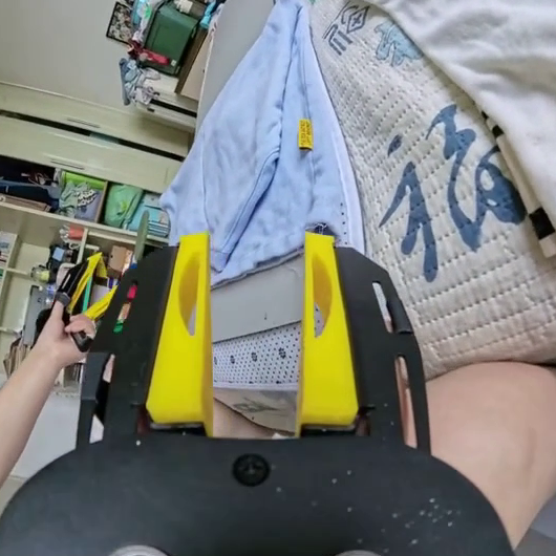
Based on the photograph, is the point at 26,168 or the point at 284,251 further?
the point at 26,168

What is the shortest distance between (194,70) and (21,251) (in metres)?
2.60

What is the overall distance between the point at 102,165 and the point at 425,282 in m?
3.26

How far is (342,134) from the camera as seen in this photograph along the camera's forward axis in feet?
0.95

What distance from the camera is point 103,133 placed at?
8.449 ft

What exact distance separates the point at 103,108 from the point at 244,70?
3332 mm

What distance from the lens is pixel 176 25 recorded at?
1.70 m

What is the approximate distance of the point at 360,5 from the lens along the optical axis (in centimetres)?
26.4

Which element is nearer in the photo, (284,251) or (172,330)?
(172,330)

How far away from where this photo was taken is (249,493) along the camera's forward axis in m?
0.04

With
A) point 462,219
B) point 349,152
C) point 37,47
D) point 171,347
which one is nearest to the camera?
point 171,347

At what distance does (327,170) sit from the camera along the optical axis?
27.9 centimetres

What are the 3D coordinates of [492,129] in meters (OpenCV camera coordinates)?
(0.142, -0.090, 0.146)

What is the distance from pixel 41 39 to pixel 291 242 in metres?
3.71

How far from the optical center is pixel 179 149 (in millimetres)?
3059

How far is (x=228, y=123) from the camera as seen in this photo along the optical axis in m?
0.45

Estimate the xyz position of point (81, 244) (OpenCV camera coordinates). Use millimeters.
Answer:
(-1788, -264, 2287)

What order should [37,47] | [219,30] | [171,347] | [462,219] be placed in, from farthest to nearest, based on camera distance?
[37,47], [219,30], [462,219], [171,347]

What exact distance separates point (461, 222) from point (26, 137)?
12.152 feet

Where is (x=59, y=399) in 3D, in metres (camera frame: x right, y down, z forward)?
(-1.986, 1.192, 2.146)

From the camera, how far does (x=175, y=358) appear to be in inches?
2.84

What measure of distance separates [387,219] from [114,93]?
3.66m

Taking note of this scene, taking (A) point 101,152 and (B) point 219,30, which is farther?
(A) point 101,152
